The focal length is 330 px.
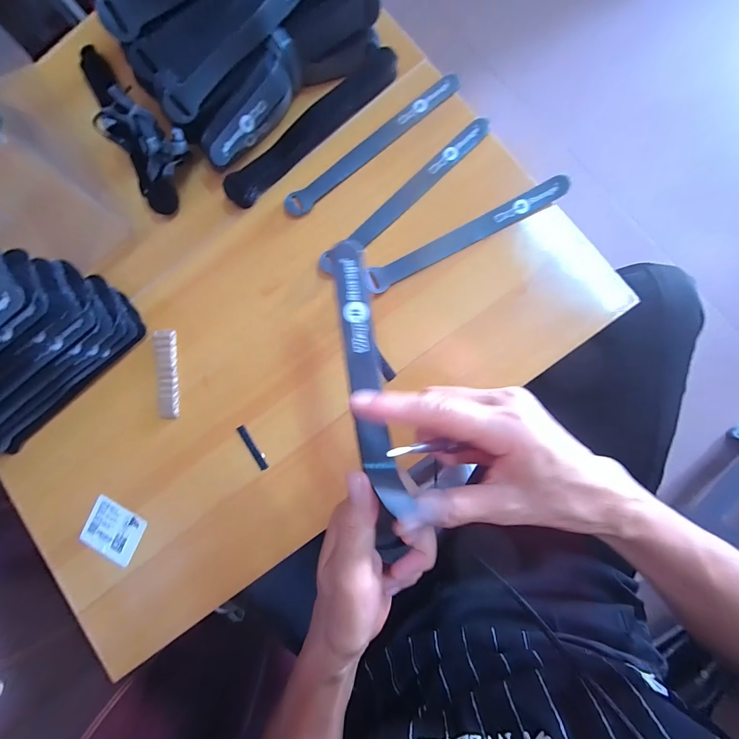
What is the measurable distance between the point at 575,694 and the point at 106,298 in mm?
491

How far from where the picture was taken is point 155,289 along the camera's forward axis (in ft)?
1.094

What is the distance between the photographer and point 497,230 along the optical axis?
295mm

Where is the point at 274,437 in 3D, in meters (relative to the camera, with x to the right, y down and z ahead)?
(-0.090, 0.064, 0.311)

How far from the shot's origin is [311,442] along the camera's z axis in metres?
0.313

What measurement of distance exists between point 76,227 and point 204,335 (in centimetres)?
20.8

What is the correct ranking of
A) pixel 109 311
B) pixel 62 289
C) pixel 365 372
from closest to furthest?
pixel 365 372 < pixel 62 289 < pixel 109 311

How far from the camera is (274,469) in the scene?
1.011 feet

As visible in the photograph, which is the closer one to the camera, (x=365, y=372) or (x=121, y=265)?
(x=365, y=372)

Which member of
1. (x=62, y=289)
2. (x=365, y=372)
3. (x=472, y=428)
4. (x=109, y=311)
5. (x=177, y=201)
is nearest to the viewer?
(x=472, y=428)

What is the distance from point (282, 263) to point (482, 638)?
1.263ft

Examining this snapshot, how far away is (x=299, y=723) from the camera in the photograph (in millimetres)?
222

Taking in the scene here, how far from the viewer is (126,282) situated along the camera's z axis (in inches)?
13.13

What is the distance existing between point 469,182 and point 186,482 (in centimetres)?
38.8

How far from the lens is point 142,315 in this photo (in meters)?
0.328

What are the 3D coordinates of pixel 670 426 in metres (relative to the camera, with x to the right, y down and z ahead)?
(0.304, 0.058, 0.331)

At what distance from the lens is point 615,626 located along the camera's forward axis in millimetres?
303

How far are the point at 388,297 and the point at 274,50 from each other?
237mm

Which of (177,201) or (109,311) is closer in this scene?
(109,311)

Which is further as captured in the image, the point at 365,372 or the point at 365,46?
the point at 365,46

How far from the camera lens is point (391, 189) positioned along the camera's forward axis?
0.317 m

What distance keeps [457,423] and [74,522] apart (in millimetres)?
404

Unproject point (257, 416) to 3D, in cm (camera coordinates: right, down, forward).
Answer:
(-10.7, 4.5, 31.4)
